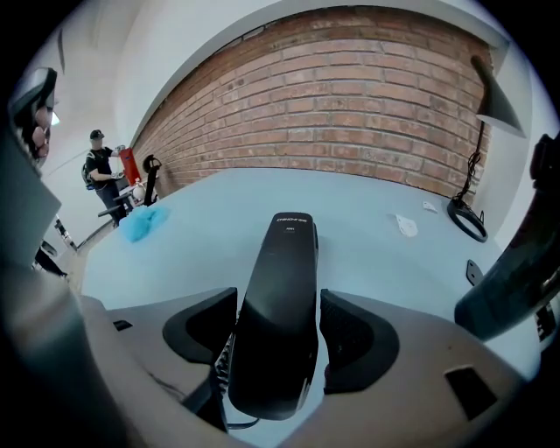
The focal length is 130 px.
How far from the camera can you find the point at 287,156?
0.558 meters

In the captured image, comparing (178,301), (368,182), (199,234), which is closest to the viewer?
(178,301)

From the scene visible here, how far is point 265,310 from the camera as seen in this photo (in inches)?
3.49

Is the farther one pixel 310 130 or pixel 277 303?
pixel 310 130

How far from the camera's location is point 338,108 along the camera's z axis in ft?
1.183

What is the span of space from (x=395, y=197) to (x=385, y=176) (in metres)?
0.168

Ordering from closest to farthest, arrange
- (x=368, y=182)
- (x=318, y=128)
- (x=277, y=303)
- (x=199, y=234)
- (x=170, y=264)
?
1. (x=277, y=303)
2. (x=170, y=264)
3. (x=199, y=234)
4. (x=368, y=182)
5. (x=318, y=128)

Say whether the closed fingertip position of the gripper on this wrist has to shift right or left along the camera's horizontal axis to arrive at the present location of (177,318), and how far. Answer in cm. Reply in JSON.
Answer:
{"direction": "left", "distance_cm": 4.5}

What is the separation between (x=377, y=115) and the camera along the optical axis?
0.314 m

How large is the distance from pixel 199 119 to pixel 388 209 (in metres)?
1.077

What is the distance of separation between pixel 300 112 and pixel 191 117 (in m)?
0.786

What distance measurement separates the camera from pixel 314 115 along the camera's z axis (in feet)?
1.357

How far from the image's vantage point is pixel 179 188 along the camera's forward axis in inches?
49.65

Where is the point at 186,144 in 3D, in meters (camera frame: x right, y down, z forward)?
(-0.731, -0.619, 0.830)

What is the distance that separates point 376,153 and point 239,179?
535 millimetres

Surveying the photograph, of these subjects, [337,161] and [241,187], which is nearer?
[241,187]

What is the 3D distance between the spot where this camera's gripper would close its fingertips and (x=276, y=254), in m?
0.027

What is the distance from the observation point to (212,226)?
0.256m

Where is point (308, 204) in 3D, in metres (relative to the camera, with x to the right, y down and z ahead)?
(0.066, -0.043, 0.295)

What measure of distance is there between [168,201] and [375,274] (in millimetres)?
628

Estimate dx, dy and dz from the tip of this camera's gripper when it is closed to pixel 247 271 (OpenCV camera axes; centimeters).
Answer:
(-3.5, 1.0, 5.8)

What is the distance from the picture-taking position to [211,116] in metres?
0.604

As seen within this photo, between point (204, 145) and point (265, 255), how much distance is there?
0.978 meters

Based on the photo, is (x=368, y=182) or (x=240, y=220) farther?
(x=368, y=182)

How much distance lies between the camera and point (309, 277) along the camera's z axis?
0.101 metres

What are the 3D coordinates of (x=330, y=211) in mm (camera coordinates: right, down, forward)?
(105, -24, 263)

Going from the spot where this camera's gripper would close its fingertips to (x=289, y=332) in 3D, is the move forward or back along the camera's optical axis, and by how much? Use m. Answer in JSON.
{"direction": "back", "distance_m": 0.027}
